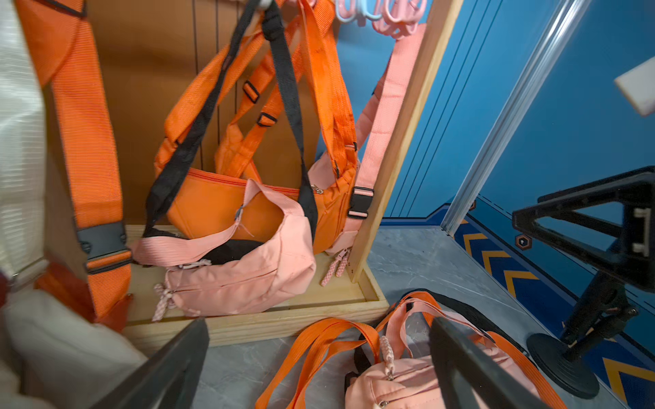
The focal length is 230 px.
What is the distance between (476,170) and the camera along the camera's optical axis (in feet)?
2.615

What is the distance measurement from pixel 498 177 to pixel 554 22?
1.307ft

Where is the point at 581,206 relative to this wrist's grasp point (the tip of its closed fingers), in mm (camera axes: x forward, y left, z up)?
(85, -205, 46)

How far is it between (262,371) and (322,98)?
40.0 cm

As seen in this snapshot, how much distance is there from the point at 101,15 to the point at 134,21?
0.046m

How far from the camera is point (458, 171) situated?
80.0 cm

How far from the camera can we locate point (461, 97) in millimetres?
654

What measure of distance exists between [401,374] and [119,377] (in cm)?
34.8

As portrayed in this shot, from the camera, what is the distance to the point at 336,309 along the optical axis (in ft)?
1.393

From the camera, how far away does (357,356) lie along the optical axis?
408 mm

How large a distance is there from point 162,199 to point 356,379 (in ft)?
1.207

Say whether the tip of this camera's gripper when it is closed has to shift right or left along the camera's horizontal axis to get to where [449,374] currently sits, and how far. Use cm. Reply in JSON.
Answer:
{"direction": "right", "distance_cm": 4.7}

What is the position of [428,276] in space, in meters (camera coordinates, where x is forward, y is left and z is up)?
(0.630, -0.297, -0.196)

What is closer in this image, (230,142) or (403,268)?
(230,142)

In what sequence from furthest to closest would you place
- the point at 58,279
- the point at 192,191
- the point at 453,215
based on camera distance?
the point at 453,215 → the point at 192,191 → the point at 58,279

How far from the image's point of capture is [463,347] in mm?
75

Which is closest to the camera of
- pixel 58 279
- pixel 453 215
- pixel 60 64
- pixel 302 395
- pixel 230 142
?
pixel 60 64

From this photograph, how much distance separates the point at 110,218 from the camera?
0.872 feet

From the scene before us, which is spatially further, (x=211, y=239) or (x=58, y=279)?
(x=211, y=239)

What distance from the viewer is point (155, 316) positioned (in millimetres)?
365

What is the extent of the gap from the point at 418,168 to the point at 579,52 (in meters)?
0.451

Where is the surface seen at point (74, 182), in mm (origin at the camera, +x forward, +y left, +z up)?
(235, 253, 18)

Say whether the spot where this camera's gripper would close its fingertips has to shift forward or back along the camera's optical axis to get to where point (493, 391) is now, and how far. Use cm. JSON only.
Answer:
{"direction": "back", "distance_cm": 3.3}

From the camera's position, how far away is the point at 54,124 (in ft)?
0.760

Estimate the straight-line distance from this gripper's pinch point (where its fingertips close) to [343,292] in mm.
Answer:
448

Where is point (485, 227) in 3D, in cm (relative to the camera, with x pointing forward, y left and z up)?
(78.8, -56.8, -8.6)
